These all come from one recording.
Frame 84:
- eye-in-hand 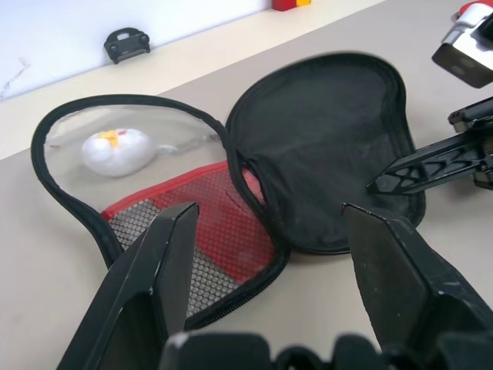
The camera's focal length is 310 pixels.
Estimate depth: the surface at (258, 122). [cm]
about 30.3cm
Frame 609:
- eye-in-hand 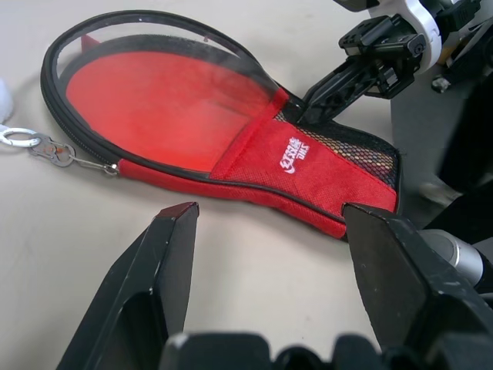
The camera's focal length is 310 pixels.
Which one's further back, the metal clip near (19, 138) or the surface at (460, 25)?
the surface at (460, 25)
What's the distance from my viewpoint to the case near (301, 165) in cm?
about 20.2cm
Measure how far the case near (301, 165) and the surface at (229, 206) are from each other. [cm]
about 5.4cm
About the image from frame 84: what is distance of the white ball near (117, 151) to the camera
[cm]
about 28.2cm
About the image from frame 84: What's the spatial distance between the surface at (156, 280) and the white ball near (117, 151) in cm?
about 24.8cm
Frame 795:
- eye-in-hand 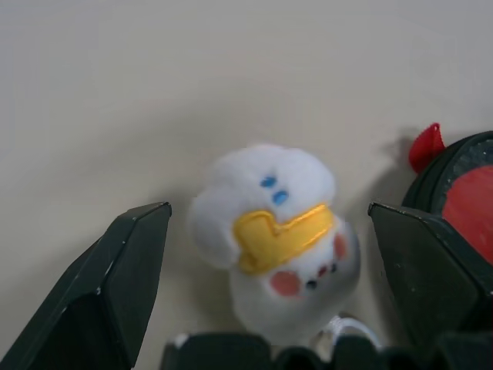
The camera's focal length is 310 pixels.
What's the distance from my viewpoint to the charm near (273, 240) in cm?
about 8.7cm
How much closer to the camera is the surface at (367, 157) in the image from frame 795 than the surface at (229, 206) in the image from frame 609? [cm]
5.9cm
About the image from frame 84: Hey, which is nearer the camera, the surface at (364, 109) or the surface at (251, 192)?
the surface at (251, 192)
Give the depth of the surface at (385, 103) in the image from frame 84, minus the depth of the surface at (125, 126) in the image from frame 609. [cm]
10.5cm
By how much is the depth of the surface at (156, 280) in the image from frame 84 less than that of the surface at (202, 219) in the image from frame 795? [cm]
3.2cm
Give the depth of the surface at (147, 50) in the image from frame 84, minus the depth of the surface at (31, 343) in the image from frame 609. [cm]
48.5cm
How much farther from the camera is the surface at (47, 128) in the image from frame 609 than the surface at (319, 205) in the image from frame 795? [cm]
10.4cm
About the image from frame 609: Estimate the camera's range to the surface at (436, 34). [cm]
about 20.9cm
